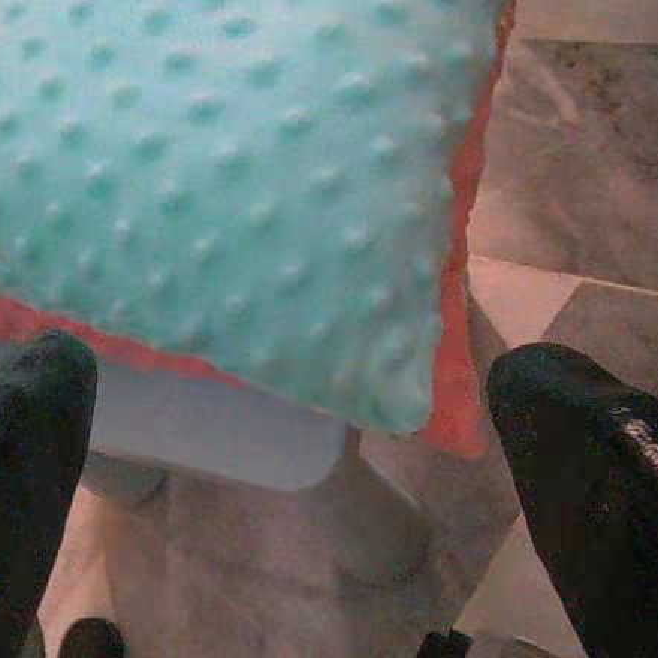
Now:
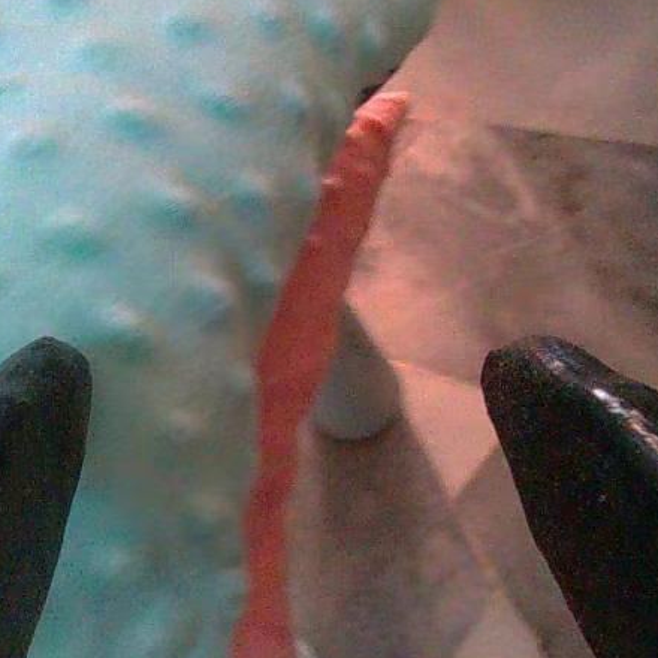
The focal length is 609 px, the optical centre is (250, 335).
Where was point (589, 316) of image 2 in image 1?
[632, 199]
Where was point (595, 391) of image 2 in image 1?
on the gripper
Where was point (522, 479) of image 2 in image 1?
on the gripper
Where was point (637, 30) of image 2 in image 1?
out of view
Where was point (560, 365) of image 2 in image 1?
on the gripper
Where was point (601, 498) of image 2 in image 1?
on the gripper
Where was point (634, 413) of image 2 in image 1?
on the gripper
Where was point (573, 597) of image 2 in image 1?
on the gripper
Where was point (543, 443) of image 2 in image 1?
on the gripper
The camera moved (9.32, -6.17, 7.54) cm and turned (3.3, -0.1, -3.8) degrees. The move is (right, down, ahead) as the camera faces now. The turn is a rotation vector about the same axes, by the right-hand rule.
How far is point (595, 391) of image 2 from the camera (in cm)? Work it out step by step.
Match in image 1: it moves with the camera, so can't triangulate
Depth by eye ~ 7.5 cm
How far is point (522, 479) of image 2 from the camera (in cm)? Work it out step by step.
Match in image 1: it moves with the camera, so can't triangulate
Depth by eye ~ 9.2 cm
